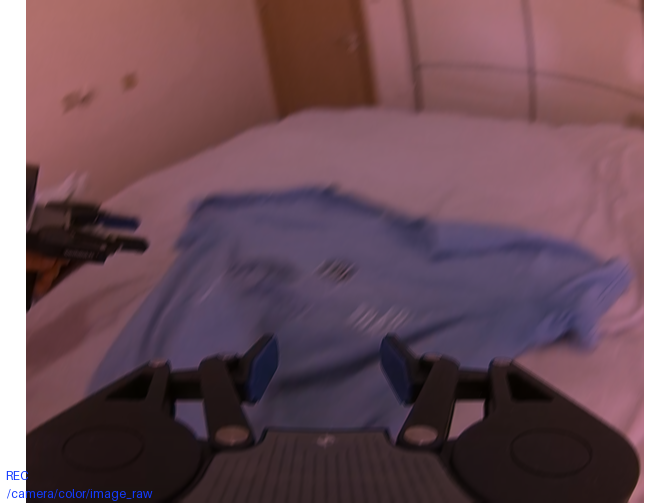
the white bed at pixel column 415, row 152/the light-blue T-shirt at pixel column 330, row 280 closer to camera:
the light-blue T-shirt
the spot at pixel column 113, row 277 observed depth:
296 mm
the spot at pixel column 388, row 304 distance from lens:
242 mm
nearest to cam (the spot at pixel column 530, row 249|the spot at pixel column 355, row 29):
the spot at pixel column 530, row 249
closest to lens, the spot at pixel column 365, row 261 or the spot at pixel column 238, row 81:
the spot at pixel column 365, row 261
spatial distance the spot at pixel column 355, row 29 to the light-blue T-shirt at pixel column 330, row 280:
2117 mm
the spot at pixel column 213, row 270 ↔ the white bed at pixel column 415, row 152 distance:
432 mm
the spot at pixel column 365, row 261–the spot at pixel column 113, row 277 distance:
277 mm
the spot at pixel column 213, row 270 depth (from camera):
281 mm
